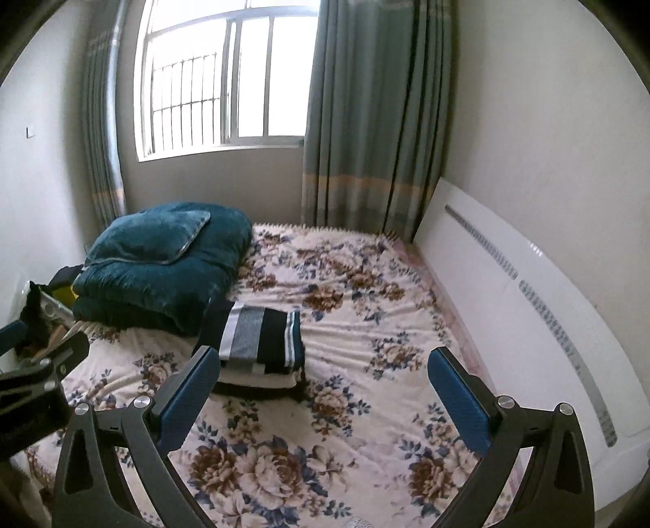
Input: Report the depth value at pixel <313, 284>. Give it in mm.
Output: approximately 1118 millimeters
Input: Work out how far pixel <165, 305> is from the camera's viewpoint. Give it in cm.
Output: approximately 71.5 centimeters
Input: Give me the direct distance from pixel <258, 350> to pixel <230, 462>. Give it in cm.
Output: approximately 33.6 centimeters
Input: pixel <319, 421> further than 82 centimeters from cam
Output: no
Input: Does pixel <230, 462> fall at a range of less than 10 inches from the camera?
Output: no
